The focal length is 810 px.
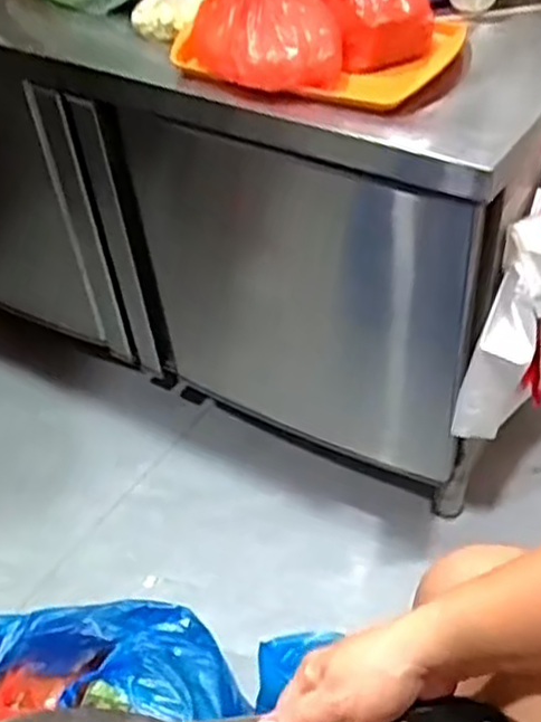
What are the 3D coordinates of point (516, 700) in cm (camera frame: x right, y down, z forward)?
(15.0, 20.6, 46.4)

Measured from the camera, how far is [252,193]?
1.240m

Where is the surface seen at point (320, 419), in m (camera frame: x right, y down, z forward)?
(0.093, 0.111, 1.498)

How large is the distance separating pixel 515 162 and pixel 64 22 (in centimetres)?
77.4

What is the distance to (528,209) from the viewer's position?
1165 mm

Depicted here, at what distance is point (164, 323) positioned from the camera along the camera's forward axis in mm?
1574

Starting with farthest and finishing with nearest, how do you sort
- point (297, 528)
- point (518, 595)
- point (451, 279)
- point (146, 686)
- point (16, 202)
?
point (16, 202) > point (297, 528) > point (451, 279) > point (146, 686) > point (518, 595)

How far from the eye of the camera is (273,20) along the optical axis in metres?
1.083

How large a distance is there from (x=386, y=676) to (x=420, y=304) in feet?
2.744

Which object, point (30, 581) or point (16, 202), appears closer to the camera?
point (30, 581)

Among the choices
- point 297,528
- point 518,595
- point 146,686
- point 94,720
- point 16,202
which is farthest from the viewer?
point 16,202

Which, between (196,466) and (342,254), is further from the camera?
(196,466)

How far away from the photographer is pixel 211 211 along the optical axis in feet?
4.343

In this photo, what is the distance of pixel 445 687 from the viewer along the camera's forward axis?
44.9cm

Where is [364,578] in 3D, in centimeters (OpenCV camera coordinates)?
(17.7, 40.8, 147.7)

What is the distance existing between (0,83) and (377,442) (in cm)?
99.9

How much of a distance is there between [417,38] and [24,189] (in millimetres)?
1091

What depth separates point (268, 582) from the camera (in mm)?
1455

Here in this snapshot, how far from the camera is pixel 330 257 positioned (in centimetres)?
124.5

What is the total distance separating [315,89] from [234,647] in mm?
897

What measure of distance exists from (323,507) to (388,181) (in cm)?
70.7

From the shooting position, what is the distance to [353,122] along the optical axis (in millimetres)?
1058

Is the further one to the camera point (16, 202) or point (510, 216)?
point (16, 202)
